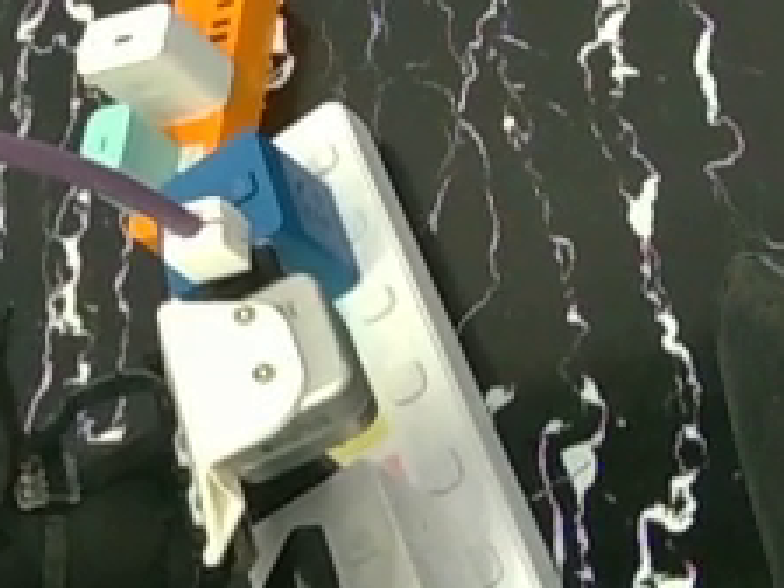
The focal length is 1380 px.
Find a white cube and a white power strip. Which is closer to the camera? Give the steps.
White cube: pixel (152, 61), depth ≈ 65.2 cm
White power strip: pixel (432, 533), depth ≈ 48.8 cm
Depths: 48.8 < 65.2
Closer to the camera: white power strip
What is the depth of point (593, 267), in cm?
57.2
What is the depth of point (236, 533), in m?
0.37
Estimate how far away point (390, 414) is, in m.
0.55
